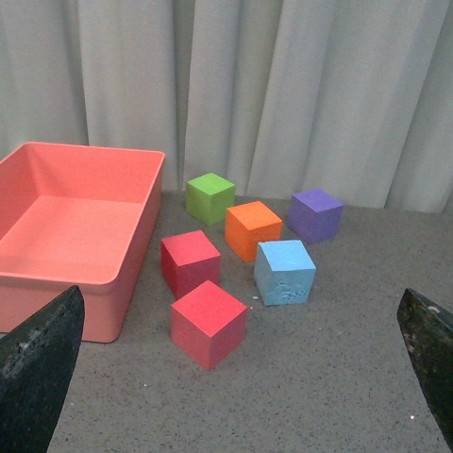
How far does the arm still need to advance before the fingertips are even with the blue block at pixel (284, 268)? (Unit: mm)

Still 298 millimeters.

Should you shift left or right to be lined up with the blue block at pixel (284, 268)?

Hmm, right.

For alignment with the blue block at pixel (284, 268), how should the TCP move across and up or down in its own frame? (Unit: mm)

Move the gripper 90 millimeters right and 199 millimeters down.

